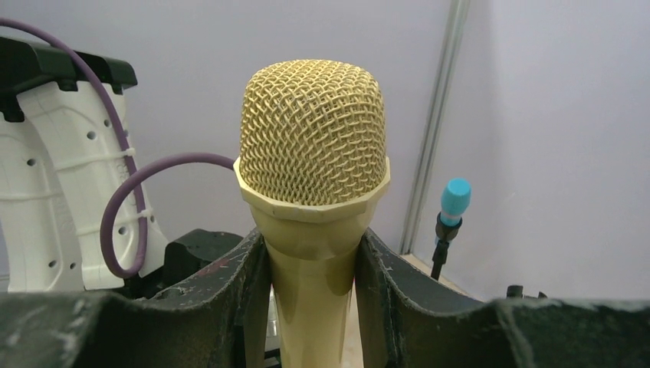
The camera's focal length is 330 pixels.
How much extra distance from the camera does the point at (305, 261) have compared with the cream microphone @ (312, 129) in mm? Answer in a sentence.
Relative to the camera, the point at (305, 261) is deeper than the cream microphone @ (312, 129) by 20 millimeters.

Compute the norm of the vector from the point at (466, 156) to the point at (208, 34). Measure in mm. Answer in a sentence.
Between the point at (466, 156) and the point at (208, 34), the distance is 638 millimeters.

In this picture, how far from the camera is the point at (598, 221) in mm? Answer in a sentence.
The range from the camera to the point at (598, 221) is 573 millimeters.

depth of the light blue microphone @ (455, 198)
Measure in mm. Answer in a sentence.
The light blue microphone @ (455, 198) appears at a camera distance of 523 millimeters.

